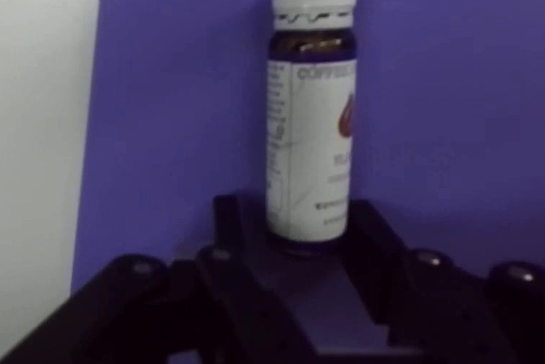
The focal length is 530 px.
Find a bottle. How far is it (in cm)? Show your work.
Pixel: (313, 44)
Opposite edges: (267, 112), (353, 114)
Size in pixels = sqrt((353 - 267)**2 + (114 - 112)**2) = 86 px
Physical size ~ 2.3 cm
Depth = focal length * physical size / size in pixels = 530 * 2.3 / 86 = 14.2 cm
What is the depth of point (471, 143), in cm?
16.5
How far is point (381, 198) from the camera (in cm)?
17.3
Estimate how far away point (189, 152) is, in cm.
17.6
